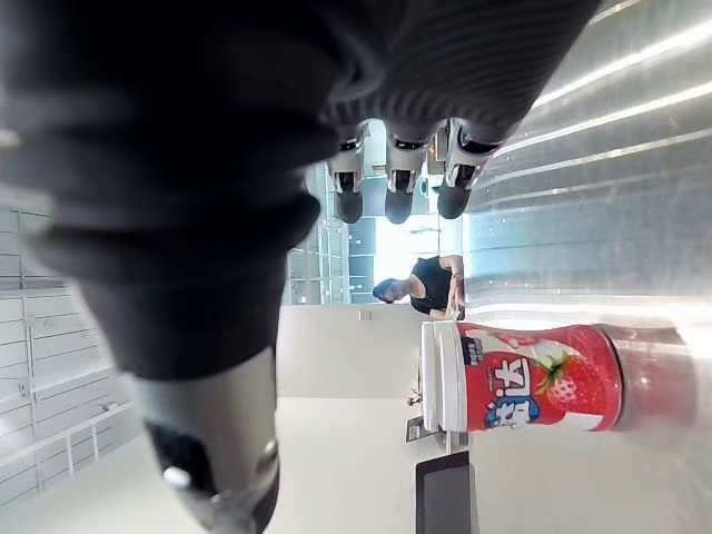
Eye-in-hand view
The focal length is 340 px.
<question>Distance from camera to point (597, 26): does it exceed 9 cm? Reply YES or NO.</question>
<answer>YES</answer>
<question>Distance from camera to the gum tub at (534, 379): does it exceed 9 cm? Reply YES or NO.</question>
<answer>YES</answer>
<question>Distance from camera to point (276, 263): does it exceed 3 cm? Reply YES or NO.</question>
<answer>YES</answer>
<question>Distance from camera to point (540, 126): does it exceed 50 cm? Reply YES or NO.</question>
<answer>NO</answer>
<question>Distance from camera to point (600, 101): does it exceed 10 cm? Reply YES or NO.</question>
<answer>YES</answer>
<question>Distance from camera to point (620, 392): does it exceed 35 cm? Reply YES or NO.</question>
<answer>NO</answer>
